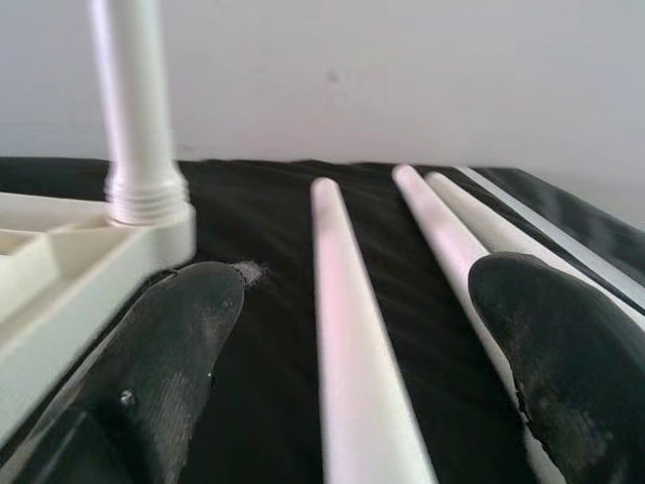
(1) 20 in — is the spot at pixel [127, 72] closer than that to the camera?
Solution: Yep.
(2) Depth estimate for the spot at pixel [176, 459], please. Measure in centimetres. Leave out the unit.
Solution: 6.6
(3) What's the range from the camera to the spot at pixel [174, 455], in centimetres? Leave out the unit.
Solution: 6.4
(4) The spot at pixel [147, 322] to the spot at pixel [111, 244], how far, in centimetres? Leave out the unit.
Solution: 22.7
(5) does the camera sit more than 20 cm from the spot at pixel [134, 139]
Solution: Yep.
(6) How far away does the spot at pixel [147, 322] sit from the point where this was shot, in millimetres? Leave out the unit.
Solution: 68
